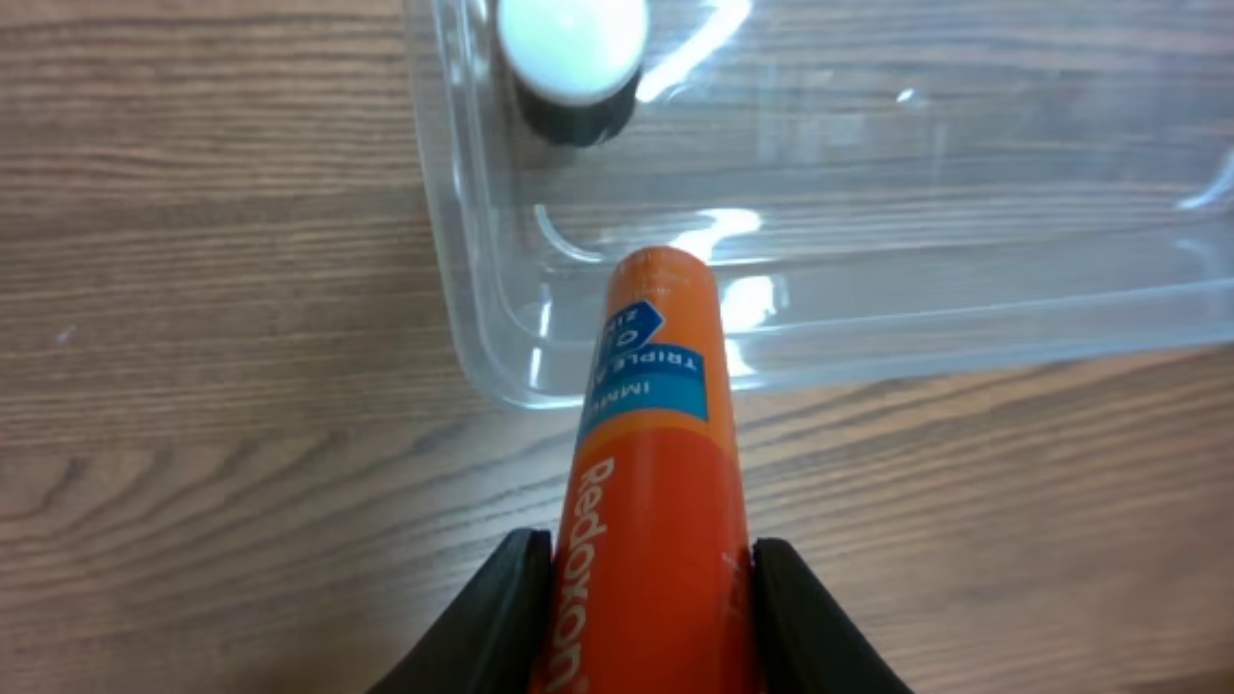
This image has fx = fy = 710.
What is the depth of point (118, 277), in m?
0.245
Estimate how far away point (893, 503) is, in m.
0.312
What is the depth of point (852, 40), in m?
0.253
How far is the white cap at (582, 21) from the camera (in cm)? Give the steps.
Actual span ≈ 2.8 cm
Opposite edges: (497, 21), (647, 21)
Span in the image = 647 - 497 = 150 px
Distance = focal length × actual span / span in the image = 710 × 2.8 / 150 = 13.3 cm
